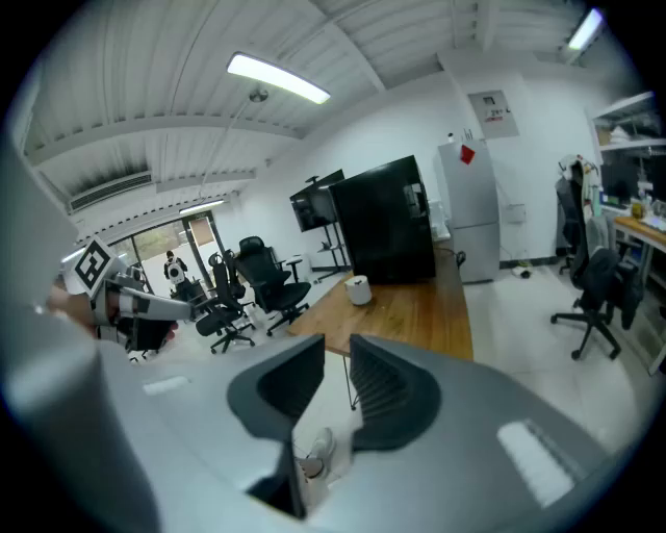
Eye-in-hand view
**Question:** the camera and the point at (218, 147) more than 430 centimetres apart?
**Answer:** no

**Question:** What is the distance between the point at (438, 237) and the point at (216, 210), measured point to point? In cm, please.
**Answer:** The point at (438, 237) and the point at (216, 210) are 575.6 centimetres apart.

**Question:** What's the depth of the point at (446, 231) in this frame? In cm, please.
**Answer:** The camera sees the point at (446, 231) at a depth of 103.8 centimetres.

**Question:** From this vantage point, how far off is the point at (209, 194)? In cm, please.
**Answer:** The point at (209, 194) lies at roughly 375.3 centimetres from the camera.

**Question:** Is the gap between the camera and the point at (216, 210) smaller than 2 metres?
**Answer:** no

